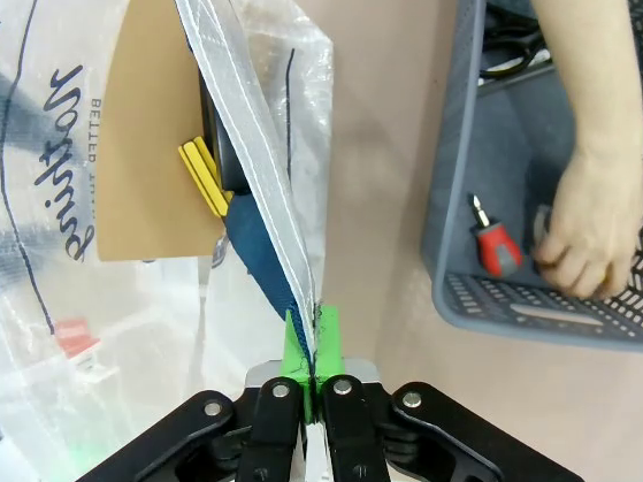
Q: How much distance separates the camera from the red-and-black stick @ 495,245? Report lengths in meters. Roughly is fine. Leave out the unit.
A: 0.36
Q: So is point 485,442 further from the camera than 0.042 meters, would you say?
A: Yes.
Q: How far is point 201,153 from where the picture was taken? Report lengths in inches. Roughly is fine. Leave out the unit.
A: 11
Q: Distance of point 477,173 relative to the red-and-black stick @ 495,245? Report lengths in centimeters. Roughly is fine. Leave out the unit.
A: 7
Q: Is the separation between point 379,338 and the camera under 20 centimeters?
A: No.
